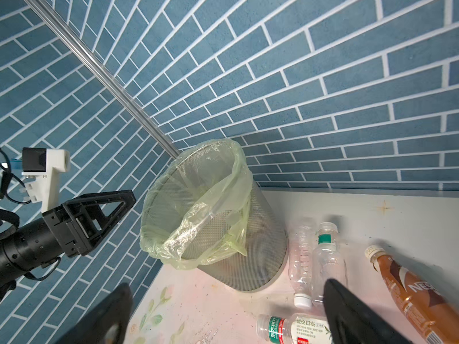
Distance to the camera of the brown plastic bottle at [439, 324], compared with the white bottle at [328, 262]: closer.
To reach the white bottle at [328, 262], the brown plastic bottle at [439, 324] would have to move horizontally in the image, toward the left.
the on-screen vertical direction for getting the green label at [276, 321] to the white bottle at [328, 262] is up
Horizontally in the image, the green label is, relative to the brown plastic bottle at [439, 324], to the left.
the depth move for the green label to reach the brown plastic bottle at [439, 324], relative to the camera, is closer
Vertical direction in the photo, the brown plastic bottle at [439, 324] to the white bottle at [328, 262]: up.
